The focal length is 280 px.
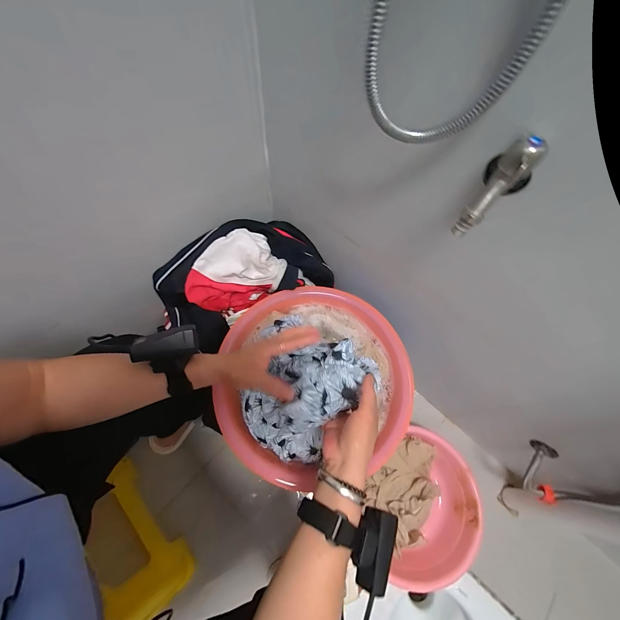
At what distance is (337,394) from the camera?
1.243 feet

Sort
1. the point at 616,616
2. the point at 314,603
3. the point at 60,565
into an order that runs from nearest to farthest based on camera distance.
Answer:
the point at 60,565, the point at 314,603, the point at 616,616

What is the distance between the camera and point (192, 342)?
0.331 meters

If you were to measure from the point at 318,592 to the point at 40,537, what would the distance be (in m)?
0.236

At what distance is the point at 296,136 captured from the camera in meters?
0.546

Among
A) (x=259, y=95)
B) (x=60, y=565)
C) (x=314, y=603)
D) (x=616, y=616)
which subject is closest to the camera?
(x=60, y=565)

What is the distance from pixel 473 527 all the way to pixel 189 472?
0.657 metres

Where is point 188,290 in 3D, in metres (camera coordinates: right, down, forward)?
(-0.221, -0.035, 0.518)

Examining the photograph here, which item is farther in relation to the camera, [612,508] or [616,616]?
[616,616]

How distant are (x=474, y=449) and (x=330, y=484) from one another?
633mm

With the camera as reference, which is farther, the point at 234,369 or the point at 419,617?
the point at 419,617

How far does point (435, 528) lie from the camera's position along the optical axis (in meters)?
0.654

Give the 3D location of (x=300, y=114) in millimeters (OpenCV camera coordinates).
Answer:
(-17, -356, 517)

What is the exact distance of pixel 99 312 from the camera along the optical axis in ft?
1.857

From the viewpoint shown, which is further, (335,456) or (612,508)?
(612,508)

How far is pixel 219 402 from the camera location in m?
0.487

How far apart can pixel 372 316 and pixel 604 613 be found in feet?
3.201

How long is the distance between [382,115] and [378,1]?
3.21 inches

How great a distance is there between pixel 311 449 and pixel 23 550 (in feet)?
1.090

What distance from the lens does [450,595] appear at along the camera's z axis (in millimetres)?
701

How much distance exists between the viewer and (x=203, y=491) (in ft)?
2.240

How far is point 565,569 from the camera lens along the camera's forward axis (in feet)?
2.592

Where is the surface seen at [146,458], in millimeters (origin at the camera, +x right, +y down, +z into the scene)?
(-391, 355, 677)
